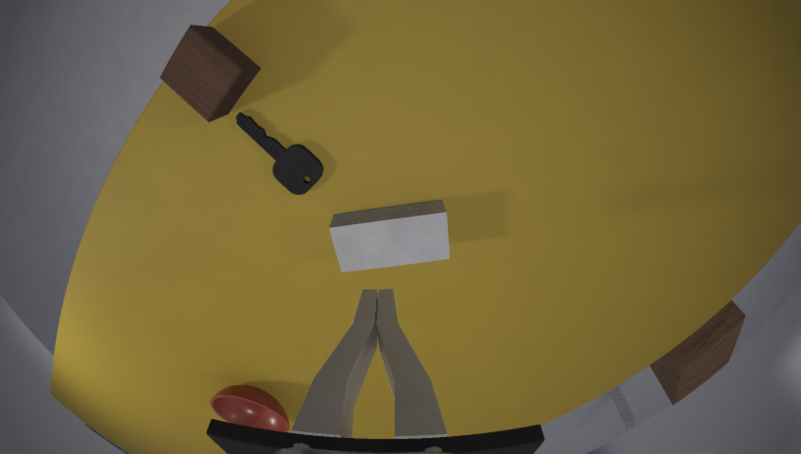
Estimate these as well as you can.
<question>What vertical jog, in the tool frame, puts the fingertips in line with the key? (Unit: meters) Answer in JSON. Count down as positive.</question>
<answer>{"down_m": -0.047}</answer>
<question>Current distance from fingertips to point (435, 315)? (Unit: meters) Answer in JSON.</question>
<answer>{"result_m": 0.097}</answer>
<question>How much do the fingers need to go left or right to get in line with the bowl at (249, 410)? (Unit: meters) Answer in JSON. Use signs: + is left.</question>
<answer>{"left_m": 0.154}</answer>
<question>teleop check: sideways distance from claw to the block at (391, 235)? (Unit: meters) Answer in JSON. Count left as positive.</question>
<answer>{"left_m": -0.005}</answer>
